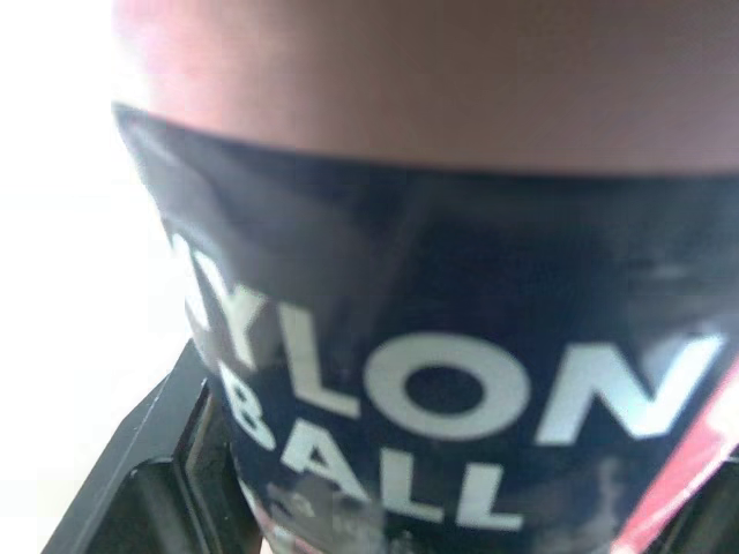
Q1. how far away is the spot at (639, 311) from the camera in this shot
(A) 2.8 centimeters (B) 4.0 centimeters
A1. B

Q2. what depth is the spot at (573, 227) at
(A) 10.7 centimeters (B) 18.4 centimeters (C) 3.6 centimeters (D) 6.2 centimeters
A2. C

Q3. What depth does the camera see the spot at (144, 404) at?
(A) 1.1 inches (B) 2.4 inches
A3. B

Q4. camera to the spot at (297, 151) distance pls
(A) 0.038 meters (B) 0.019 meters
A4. A

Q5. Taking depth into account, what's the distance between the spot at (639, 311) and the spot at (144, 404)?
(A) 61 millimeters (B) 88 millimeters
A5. A

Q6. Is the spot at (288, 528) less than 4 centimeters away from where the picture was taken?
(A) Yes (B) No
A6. B

